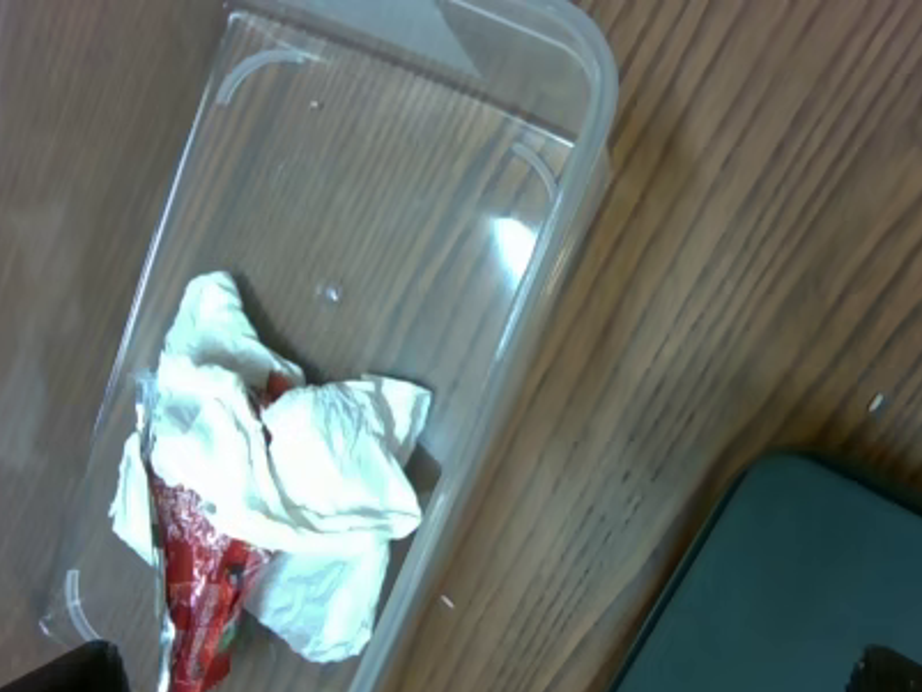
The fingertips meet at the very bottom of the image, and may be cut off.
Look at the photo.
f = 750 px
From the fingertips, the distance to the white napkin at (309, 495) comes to eighteen centimetres.
